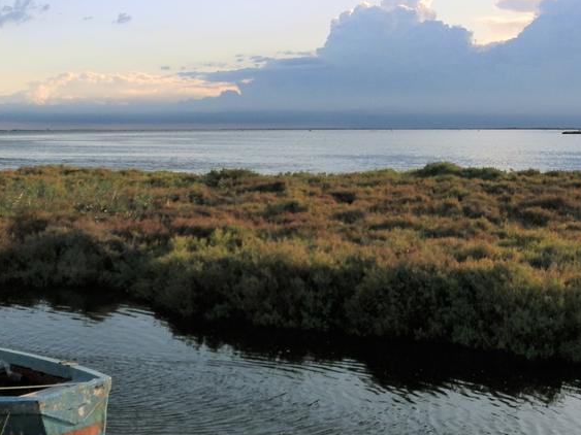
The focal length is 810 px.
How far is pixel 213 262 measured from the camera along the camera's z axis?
21.0 metres

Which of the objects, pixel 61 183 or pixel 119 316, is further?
pixel 61 183

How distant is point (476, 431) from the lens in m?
12.5

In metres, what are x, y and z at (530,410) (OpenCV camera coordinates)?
(3.86, 3.11, 13.51)

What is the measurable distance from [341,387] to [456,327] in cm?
380

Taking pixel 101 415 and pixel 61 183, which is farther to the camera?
pixel 61 183

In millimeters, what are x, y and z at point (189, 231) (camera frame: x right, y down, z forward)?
(-3175, 431, 25255)

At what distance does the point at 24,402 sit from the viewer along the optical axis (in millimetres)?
9968

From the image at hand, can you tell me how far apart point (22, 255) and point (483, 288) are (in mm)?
14089

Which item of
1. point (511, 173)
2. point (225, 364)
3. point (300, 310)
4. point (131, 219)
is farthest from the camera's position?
point (511, 173)

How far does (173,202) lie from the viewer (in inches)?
1347

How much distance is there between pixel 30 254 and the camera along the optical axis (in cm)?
2447

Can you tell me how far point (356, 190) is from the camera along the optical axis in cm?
3854

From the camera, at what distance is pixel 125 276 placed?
2279cm

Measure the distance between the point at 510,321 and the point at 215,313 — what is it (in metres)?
6.87

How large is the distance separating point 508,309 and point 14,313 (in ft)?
38.7

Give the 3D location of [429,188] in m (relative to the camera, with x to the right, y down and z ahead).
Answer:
(6.69, -1.44, 39.42)

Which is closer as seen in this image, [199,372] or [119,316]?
[199,372]

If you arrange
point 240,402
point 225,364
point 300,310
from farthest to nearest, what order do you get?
point 300,310 > point 225,364 > point 240,402

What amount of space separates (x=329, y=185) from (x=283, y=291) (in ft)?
77.2

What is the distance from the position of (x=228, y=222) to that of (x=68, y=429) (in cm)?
1568

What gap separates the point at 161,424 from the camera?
12415 mm

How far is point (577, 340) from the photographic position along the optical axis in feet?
53.1
